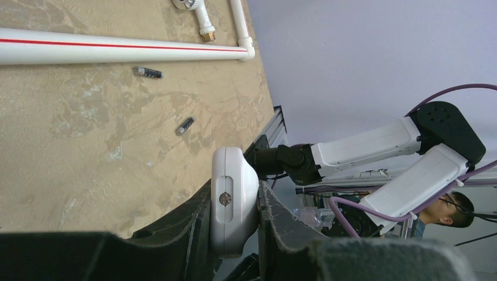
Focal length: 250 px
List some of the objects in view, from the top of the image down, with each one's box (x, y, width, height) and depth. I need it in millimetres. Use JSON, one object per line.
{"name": "white pipe with red stripe", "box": [230, 0, 25, 60], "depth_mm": 572}
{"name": "white pipe with red stripe", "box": [0, 28, 249, 37], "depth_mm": 178}
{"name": "black battery", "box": [133, 66, 31, 12], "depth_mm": 302}
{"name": "black battery", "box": [175, 117, 20, 19], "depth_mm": 382}

